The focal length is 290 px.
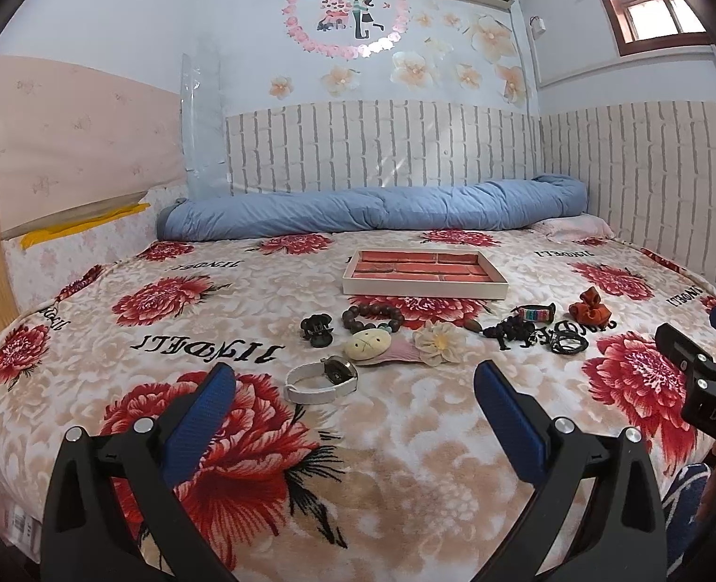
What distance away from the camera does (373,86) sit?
1.26m

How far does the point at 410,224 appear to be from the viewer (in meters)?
1.10

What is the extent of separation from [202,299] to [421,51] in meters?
1.62

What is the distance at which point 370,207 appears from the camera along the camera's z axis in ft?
3.61

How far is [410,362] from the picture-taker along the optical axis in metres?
0.37

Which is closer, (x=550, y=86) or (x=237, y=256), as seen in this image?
(x=237, y=256)

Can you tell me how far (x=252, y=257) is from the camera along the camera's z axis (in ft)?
2.82

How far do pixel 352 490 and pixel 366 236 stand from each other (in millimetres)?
917

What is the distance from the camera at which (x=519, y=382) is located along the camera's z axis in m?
0.30

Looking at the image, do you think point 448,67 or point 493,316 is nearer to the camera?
point 493,316

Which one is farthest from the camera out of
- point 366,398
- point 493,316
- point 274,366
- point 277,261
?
point 277,261

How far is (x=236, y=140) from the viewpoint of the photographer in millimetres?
1337

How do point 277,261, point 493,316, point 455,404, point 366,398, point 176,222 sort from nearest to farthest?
point 455,404 < point 366,398 < point 493,316 < point 277,261 < point 176,222

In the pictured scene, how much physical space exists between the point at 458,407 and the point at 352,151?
141.8cm

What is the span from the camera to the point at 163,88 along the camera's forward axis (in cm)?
94.4

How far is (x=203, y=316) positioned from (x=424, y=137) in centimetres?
139.8

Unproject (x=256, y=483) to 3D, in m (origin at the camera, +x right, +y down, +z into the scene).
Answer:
(-0.083, 0.161, 0.193)

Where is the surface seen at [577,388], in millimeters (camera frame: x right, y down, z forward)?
(268, 121, 264)

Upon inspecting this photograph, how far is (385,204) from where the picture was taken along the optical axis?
1.11m

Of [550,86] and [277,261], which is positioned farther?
[550,86]

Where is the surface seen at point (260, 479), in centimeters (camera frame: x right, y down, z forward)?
(-8.1, 15.9, 19.7)

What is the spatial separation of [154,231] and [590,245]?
6.169 feet

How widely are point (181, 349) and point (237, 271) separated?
1.218 ft
